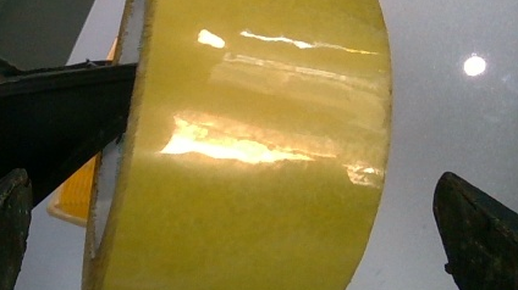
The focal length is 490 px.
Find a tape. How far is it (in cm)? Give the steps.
Pixel: (237, 189)
Edges: (131, 116), (386, 160)
Size in the image = sqrt((386 - 131)^2 + (160 - 116)^2) = 259 px
Actual size: about 4.8 cm
Depth = focal length * actual size / size in the image = 490 * 4.8 / 259 = 9.1 cm
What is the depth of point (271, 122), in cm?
8.5
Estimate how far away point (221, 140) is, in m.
0.084
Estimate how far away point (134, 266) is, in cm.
8.8
